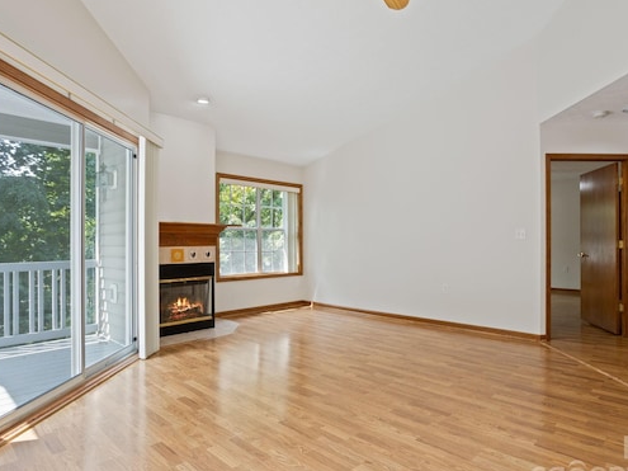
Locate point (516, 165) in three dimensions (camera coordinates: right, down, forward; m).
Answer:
(2.37, -0.81, 4.24)

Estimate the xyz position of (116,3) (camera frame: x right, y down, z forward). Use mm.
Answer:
(-1487, -1763, 3071)

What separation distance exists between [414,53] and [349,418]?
3.61m

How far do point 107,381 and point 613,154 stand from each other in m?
5.57

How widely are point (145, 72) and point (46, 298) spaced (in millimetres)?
2307

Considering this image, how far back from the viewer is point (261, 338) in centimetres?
463

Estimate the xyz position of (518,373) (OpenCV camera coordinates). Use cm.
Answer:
(175, 118, 310)

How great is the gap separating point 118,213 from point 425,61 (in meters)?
3.61

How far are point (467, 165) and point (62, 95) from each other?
4.12 m

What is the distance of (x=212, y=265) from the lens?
5.24 metres

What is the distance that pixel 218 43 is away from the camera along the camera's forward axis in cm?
359

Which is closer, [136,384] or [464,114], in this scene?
[136,384]

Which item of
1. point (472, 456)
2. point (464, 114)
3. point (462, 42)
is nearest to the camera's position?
point (472, 456)

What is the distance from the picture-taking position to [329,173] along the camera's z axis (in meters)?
6.60

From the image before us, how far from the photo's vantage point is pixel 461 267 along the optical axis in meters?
4.77

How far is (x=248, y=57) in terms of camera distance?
12.6 feet

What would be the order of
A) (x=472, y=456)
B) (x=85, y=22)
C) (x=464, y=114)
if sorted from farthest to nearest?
(x=464, y=114) → (x=85, y=22) → (x=472, y=456)

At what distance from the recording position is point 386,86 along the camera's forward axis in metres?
4.66

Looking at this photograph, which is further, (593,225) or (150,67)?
(593,225)

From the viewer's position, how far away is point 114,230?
3.89 meters

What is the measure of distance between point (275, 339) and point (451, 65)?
3807mm

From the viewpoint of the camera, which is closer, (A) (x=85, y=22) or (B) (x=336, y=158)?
(A) (x=85, y=22)

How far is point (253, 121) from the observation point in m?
5.22
